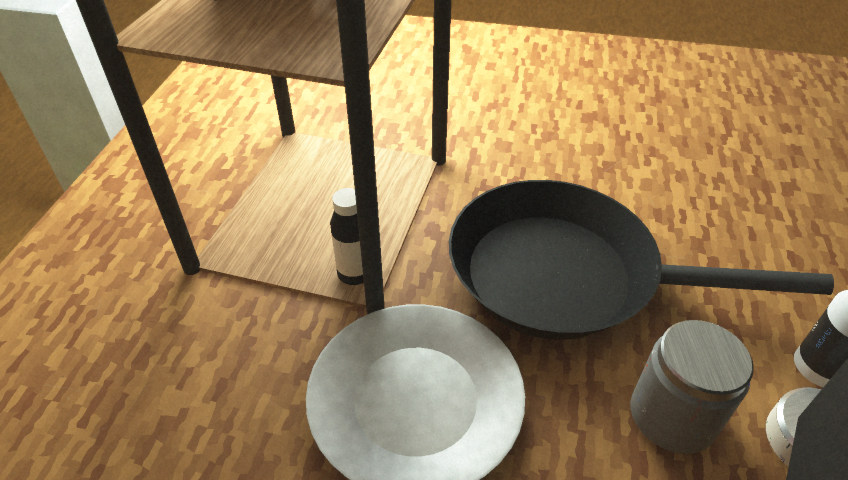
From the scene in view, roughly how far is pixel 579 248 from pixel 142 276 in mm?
527

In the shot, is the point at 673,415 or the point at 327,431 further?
the point at 327,431

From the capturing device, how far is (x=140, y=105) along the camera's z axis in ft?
1.965

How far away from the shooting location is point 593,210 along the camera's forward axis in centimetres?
80.0

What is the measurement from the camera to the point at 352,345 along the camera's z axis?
66.9 centimetres

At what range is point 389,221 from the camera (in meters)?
0.814

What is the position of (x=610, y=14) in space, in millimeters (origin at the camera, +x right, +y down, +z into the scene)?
(815, -985, 2783)

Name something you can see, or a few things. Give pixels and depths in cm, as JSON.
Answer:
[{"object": "jar", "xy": [691, 386], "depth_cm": 53.1}, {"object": "pan", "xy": [577, 260], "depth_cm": 76.9}]

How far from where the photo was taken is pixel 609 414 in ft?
2.065

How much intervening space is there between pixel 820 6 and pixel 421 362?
304.1cm

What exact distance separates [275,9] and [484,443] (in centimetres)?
45.2

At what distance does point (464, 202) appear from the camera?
0.848m

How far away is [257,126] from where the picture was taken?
967 mm

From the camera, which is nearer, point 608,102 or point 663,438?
point 663,438

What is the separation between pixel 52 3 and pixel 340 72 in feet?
3.933

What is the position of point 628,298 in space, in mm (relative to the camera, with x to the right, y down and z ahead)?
(232, 66, 722)

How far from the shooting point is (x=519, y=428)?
59.6cm

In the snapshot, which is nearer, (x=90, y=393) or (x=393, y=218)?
(x=90, y=393)
